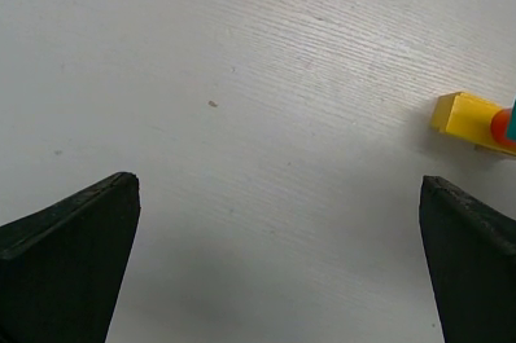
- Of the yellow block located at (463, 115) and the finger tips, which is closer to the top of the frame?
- The yellow block located at (463, 115).
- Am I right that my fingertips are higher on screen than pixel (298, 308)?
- Yes.
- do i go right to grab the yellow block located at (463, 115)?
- Yes.
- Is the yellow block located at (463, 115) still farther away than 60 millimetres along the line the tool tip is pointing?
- Yes.
